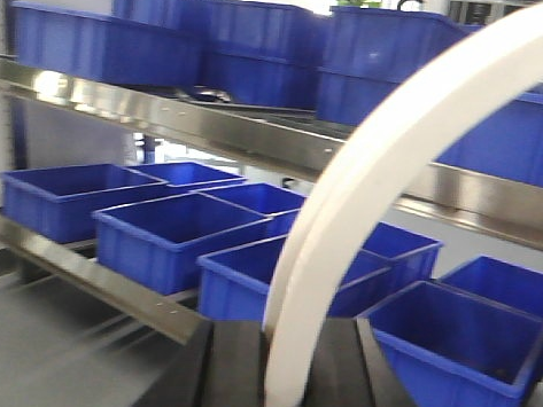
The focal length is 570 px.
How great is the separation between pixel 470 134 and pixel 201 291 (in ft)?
2.596

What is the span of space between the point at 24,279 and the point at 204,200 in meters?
0.849

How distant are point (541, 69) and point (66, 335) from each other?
7.075ft

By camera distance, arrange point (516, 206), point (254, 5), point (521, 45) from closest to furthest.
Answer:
point (521, 45) < point (516, 206) < point (254, 5)

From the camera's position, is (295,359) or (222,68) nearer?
(295,359)

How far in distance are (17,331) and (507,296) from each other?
66.54 inches

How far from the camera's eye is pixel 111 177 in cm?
218.2

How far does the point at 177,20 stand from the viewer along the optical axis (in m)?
1.878

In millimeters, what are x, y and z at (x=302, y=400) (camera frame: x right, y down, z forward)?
(5, 31, 90)

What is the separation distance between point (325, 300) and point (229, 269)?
1337 millimetres

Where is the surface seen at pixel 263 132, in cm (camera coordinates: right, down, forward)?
(-1.5, -14.8, 117.4)

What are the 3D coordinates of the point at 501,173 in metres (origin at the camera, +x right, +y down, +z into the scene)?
(0.409, -0.053, 1.010)

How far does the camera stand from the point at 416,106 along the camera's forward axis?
0.286 ft

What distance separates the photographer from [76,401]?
1.746 metres

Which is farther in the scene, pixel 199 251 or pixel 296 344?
pixel 199 251

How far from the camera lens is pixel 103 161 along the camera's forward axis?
91.20 inches

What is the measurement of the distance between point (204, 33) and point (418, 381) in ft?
4.208

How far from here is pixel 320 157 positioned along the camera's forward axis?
1112 mm

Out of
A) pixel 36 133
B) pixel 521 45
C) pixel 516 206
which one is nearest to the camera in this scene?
pixel 521 45

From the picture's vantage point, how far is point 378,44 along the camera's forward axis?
1513 mm

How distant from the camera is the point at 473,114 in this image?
0.278ft

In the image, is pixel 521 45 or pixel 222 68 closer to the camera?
pixel 521 45

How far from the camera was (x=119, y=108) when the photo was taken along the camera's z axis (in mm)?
1385
